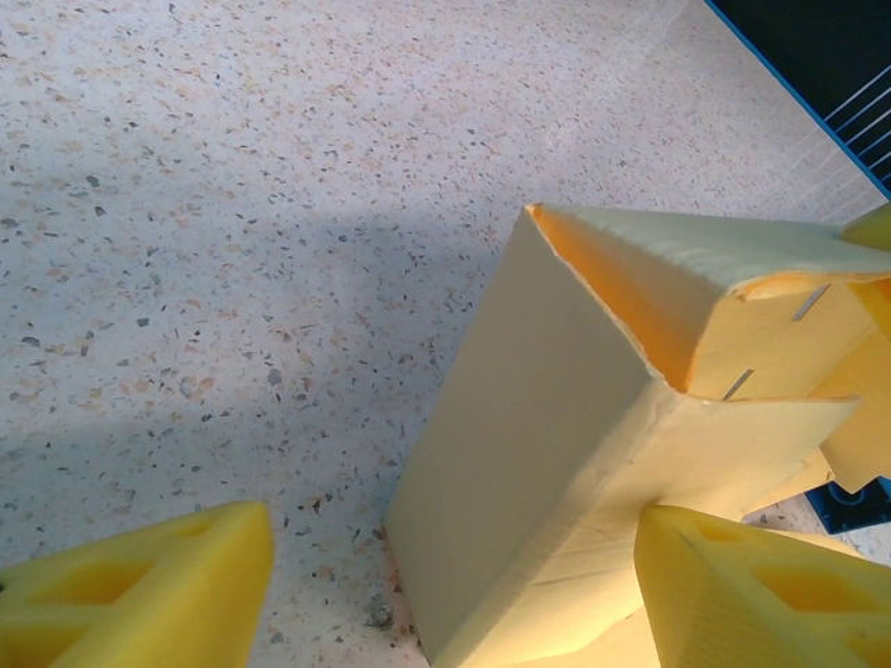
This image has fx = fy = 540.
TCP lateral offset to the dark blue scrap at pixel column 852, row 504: Right: 7 inches
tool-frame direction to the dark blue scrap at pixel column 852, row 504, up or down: Down
